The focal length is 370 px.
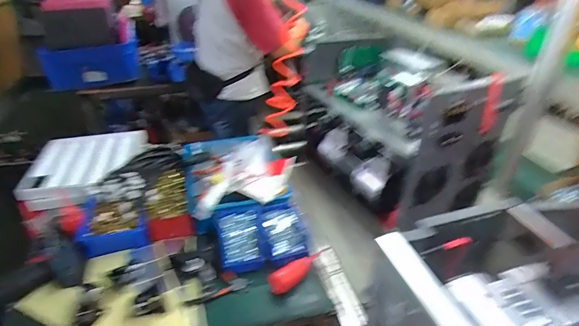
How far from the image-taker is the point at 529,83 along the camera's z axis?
40.16 inches

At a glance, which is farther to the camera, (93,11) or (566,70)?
(93,11)

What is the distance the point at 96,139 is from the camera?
128.1 centimetres

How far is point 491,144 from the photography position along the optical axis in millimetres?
957

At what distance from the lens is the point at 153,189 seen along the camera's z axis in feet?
3.386

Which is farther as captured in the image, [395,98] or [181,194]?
[181,194]

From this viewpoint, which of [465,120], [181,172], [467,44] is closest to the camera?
[465,120]

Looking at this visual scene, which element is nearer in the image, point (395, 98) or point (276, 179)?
point (395, 98)

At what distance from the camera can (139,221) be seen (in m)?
0.952

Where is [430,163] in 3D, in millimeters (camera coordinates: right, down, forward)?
(333, 1, 865)

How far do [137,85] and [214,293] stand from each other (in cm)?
148.9

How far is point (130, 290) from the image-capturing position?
846 millimetres

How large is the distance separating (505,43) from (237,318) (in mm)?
1309

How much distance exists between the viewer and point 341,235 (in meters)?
1.495

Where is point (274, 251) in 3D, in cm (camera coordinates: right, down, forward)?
(-3.7, 22.1, 90.8)

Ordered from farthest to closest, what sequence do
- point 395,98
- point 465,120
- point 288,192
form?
point 288,192
point 395,98
point 465,120

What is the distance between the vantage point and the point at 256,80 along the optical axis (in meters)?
1.627

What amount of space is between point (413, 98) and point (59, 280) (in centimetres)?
94.3

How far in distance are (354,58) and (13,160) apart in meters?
2.228

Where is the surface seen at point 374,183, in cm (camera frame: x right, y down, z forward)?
(23.9, 5.9, 103.2)

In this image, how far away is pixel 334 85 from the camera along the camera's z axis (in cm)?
115.7

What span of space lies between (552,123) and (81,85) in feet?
6.999

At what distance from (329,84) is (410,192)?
467mm
